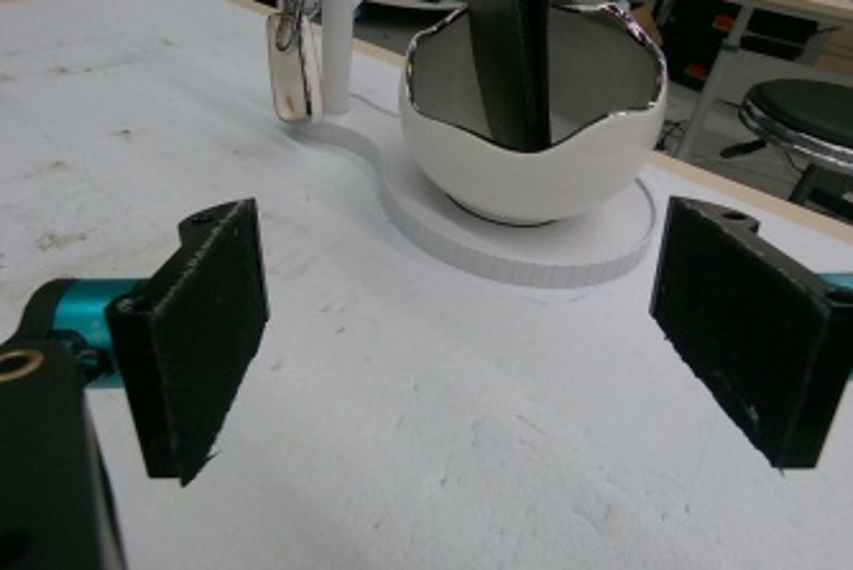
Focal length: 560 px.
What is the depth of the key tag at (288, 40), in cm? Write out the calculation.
Real size: about 2.8 cm
Edges: (266, 42), (312, 39)
Apparent size = sqrt((312 - 266)^2 + (42 - 39)^2) = 46 px
Depth = focal length * real size / apparent size = 560 * 2.8 / 46 = 34.1 cm
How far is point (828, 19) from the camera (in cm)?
109.3
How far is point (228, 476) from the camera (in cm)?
18.5
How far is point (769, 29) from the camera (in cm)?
216.1
